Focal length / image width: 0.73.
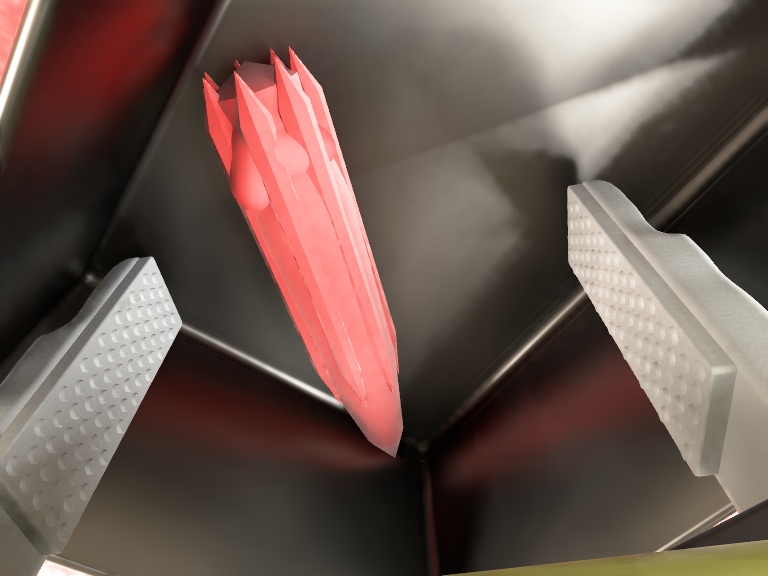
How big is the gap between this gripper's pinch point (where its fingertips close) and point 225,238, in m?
0.04

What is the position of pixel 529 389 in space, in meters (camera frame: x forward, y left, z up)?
(0.166, -0.043, -0.030)

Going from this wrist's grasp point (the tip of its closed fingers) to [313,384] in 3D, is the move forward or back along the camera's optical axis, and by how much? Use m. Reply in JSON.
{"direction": "forward", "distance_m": 0.038}

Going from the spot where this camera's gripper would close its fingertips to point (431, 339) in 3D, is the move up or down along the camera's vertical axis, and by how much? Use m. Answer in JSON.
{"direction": "down", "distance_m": 0.023}

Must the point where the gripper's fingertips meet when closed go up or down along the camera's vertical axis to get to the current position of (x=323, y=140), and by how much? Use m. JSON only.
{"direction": "up", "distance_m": 0.025}

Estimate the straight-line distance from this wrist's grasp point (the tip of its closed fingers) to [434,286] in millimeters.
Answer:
29

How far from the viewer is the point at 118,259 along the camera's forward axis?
0.16 m

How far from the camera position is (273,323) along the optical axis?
0.17 meters

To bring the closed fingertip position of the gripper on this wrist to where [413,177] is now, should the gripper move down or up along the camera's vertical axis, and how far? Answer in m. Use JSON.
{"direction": "up", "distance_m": 0.022}

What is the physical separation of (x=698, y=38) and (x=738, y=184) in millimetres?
36

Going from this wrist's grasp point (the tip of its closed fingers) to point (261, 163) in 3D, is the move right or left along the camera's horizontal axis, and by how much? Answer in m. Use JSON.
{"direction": "left", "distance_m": 0.020}

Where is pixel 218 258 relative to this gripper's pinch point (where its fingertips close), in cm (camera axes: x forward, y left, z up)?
(1.4, 4.1, 0.1)

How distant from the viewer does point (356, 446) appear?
18.0 cm

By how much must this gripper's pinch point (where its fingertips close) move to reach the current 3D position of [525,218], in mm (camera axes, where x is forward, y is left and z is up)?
(8, -44, 12)

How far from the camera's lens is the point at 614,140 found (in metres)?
0.14

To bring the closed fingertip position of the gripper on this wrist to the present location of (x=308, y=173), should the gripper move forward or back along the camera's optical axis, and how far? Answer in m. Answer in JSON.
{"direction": "back", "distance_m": 0.023}

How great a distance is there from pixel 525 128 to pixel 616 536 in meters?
0.10

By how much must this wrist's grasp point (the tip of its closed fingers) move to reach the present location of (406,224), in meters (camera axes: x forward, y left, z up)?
(0.009, -0.012, 0.010)

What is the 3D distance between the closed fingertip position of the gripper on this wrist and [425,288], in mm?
27

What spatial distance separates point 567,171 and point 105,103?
0.355 ft
